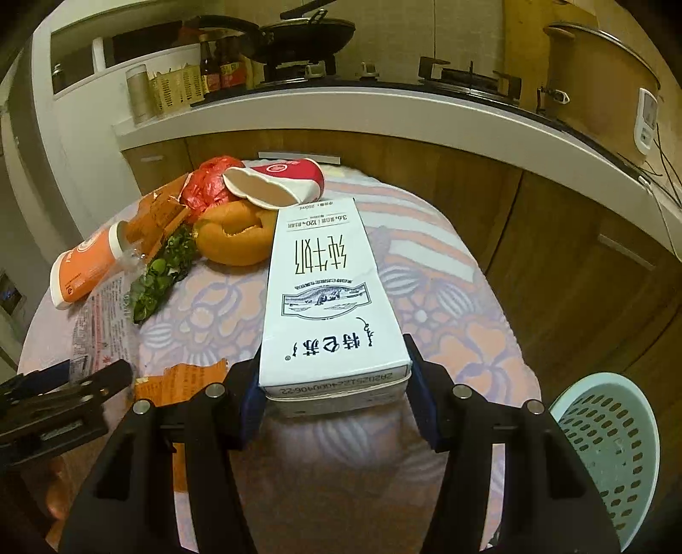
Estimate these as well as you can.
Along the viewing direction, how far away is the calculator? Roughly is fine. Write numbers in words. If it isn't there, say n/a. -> n/a
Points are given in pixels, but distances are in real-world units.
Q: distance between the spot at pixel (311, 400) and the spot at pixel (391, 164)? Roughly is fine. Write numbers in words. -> thirty centimetres
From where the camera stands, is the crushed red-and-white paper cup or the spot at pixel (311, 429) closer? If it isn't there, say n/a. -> the spot at pixel (311, 429)
